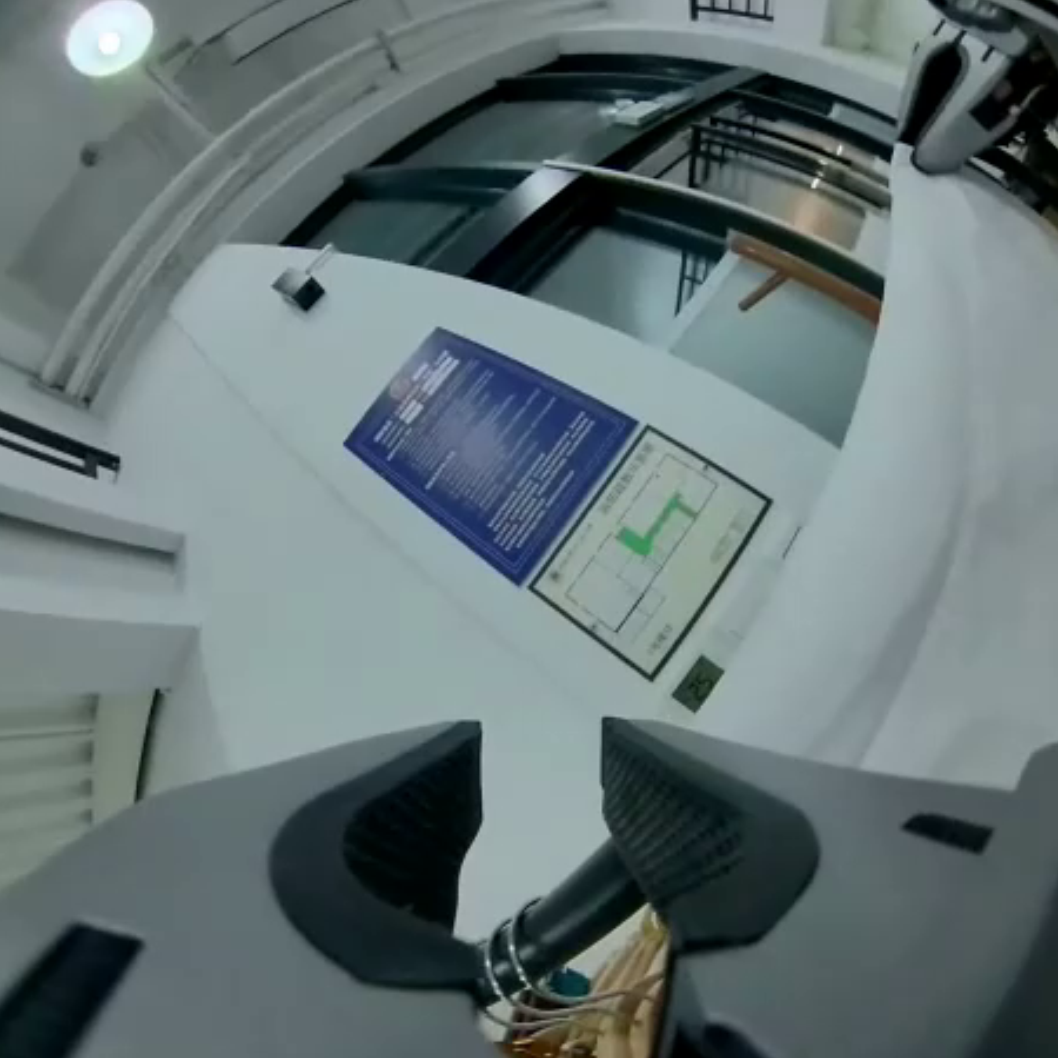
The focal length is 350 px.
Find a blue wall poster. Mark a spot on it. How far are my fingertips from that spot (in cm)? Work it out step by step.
Where the fingertips would meet: at (570, 713), depth: about 11.0 cm
Blue wall poster: at (490, 443), depth: about 54.6 cm
Forward = object depth - fingertip depth = 54.6 - 11.0 = 43.6 cm
Right of the fingertips: about -9.6 cm
Down from the fingertips: about -22.2 cm
Distance = sqrt(forward^2 + right^2 + down^2) = sqrt(43.6^2 + (-9.6)^2 + (-22.2)^2) = 49.9 cm
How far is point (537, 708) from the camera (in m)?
0.467
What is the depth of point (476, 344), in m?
0.596
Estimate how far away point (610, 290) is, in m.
1.053
